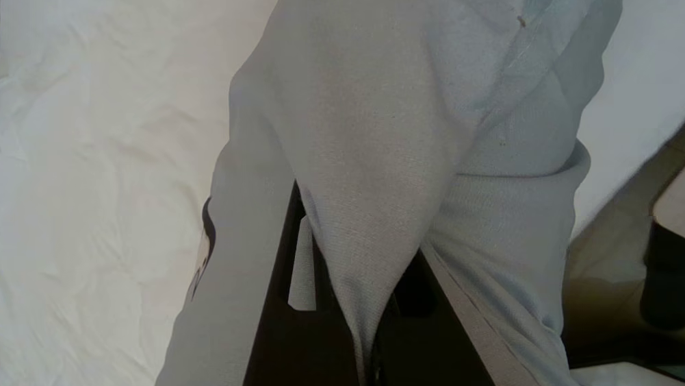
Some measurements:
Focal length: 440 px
### Looking at this photo, is the spot at (612, 158) farther from the camera than the spot at (89, 69)? Write 1 for yes and 0 for no.
0

### Looking at this photo, is the spot at (198, 28) farther from the camera than the spot at (57, 108)? Write 1 for yes and 0 for no.
0

### Looking at this photo, is the spot at (659, 145) farther from the camera than the spot at (173, 287)? Write 1 for yes and 0 for no.
0

